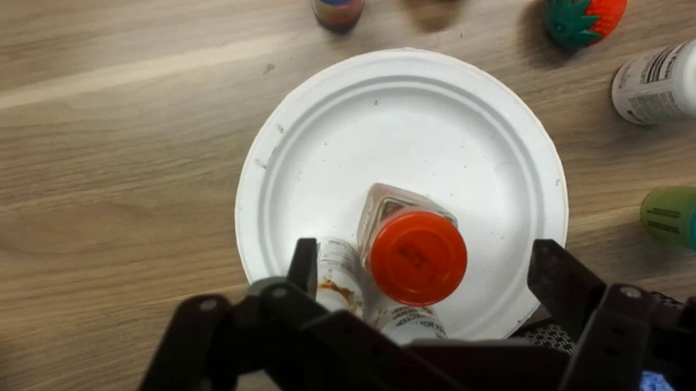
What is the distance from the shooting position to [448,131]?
0.273 m

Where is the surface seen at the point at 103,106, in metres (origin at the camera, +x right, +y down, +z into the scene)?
(-0.168, -0.062, 0.271)

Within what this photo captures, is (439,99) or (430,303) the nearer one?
(430,303)

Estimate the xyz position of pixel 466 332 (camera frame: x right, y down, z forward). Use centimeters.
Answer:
(8.1, 9.4, 28.0)

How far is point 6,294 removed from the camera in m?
0.288

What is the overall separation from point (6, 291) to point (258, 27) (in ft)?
0.856

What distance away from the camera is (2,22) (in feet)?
0.863

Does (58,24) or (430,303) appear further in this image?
(58,24)

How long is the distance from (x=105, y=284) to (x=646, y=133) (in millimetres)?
396

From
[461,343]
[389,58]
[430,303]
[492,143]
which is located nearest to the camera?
[461,343]

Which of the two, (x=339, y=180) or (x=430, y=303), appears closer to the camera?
(x=430, y=303)

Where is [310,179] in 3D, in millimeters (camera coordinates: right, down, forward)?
(-27, -13, 277)

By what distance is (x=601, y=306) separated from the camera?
10.3cm

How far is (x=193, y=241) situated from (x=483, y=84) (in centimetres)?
22.3

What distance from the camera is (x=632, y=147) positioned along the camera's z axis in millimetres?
278

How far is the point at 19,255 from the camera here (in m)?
0.284

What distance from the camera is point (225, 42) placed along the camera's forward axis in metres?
0.266

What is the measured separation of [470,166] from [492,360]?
20.2 centimetres

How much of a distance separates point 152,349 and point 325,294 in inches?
6.96

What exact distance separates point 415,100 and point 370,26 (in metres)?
0.058

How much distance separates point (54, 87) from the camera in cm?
26.9

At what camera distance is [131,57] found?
26.7cm

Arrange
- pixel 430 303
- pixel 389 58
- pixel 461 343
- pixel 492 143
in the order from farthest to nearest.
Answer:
1. pixel 492 143
2. pixel 389 58
3. pixel 430 303
4. pixel 461 343
